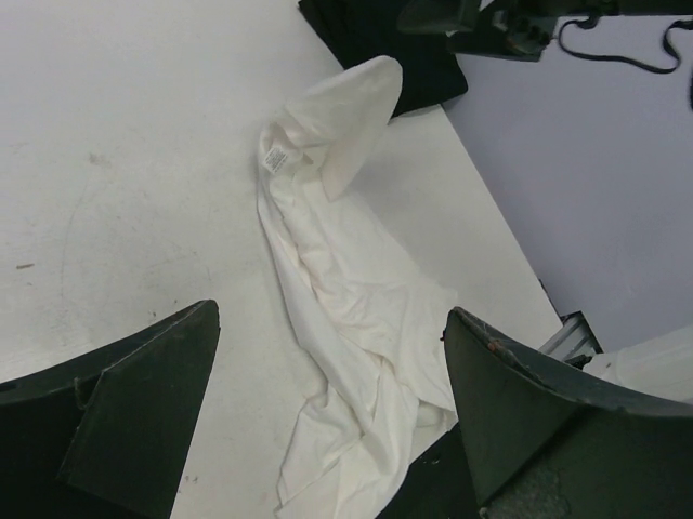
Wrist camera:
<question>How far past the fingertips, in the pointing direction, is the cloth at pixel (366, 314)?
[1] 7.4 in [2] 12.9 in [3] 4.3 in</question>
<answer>[1]</answer>
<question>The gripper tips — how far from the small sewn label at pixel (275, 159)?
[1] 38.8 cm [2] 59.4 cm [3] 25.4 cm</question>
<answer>[1]</answer>
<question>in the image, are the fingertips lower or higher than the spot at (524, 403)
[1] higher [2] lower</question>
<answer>[1]</answer>
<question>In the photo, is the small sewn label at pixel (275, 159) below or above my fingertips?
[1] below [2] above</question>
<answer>[2]</answer>
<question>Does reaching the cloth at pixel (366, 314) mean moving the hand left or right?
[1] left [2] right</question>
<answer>[2]</answer>
